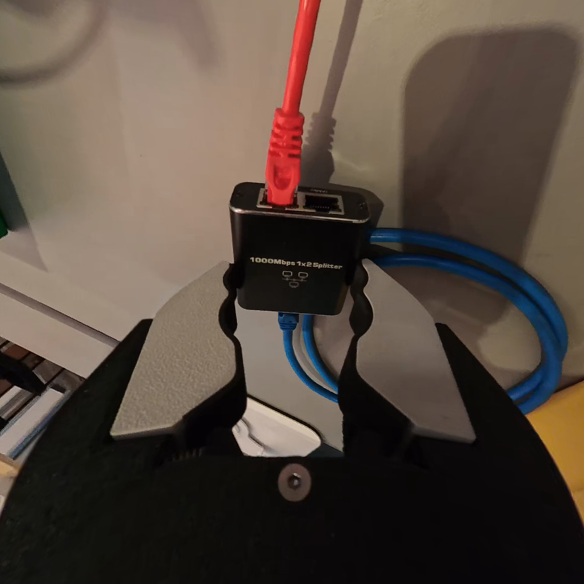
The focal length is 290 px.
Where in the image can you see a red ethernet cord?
(302, 52)

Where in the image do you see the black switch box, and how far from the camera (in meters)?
[295,255], 0.113 meters

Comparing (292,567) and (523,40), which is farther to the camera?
(523,40)

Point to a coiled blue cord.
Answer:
[503, 310]

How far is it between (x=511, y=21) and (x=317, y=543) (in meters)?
0.14

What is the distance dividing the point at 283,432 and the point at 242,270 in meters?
0.26

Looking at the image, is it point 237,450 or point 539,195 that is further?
point 539,195

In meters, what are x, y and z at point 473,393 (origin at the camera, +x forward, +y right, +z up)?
(0.069, 0.044, -0.024)

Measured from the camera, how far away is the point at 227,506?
0.157 ft

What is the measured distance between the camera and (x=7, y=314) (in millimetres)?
372

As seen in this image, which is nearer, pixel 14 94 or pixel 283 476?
pixel 283 476

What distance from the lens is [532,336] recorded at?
14.3 centimetres

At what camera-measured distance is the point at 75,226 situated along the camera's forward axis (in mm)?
208

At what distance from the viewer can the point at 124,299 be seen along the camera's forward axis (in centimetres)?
25.3

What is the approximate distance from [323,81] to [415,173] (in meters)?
0.05

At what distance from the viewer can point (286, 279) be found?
4.82 inches

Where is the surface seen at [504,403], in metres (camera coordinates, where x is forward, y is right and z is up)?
(0.067, 0.050, -0.026)

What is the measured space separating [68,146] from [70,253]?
101 mm

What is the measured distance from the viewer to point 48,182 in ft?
0.61

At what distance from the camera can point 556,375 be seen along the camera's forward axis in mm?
137
